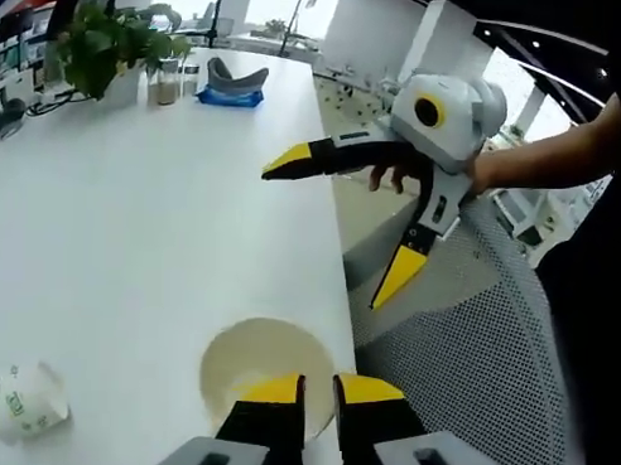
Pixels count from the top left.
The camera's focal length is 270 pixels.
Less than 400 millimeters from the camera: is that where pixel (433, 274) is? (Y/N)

Y

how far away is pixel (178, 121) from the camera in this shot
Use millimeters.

508 millimeters, roughly.

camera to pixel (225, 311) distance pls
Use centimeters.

It's 24.6 centimeters away.

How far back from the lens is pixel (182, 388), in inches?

Approximately 7.1 inches.

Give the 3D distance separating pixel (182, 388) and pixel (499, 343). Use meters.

0.281 meters

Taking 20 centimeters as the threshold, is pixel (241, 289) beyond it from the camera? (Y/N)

Y

